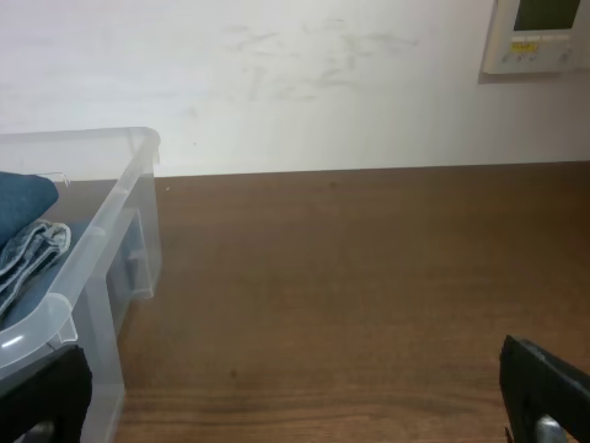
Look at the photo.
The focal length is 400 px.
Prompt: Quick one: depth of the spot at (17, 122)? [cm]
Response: 55.8 centimetres

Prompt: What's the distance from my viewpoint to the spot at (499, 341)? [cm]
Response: 32.8 centimetres

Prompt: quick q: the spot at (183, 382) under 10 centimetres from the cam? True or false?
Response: False

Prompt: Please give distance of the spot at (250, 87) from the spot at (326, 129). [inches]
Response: 5.1 inches

